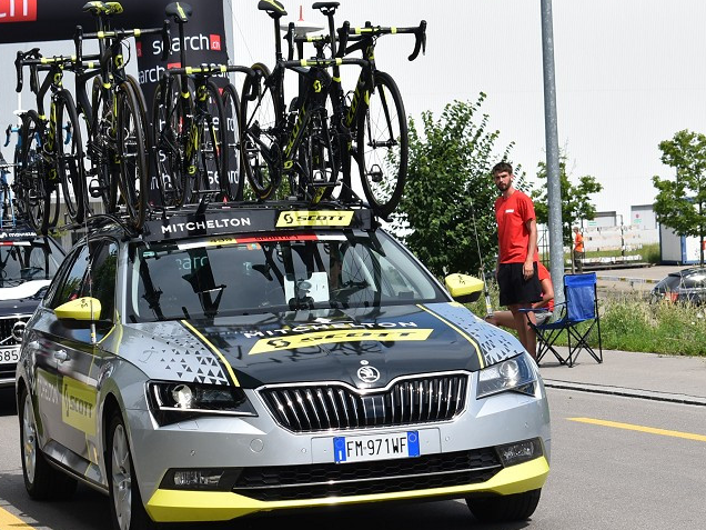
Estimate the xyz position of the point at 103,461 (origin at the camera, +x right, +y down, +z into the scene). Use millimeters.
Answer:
(-1246, 985, 8175)

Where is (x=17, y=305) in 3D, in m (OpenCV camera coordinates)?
(-3.31, 0.40, 16.18)

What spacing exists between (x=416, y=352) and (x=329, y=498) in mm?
816

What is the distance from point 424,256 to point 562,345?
7.59m

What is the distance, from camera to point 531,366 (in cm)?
798

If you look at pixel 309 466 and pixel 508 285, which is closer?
pixel 309 466

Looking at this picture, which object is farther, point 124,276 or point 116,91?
point 116,91

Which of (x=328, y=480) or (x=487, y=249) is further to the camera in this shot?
(x=487, y=249)

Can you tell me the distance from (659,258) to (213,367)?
196ft

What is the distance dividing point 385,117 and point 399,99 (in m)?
0.55

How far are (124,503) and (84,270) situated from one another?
2.27 m

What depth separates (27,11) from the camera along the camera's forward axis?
19666 mm

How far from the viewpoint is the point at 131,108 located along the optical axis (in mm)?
11742

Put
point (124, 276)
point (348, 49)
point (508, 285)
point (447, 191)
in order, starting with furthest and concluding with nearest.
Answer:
point (447, 191) > point (508, 285) > point (348, 49) > point (124, 276)

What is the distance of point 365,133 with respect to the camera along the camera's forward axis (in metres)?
11.9

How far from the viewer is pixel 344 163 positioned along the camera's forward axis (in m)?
11.6

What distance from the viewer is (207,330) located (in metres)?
8.04

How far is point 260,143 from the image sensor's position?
502 inches

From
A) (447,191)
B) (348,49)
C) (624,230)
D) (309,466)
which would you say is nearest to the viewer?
(309,466)

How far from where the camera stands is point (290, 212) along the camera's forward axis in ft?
29.7

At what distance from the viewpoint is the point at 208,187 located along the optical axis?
1258 centimetres

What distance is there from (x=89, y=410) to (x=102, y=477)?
38 centimetres

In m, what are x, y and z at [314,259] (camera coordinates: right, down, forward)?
(-0.21, -0.03, 8.91)
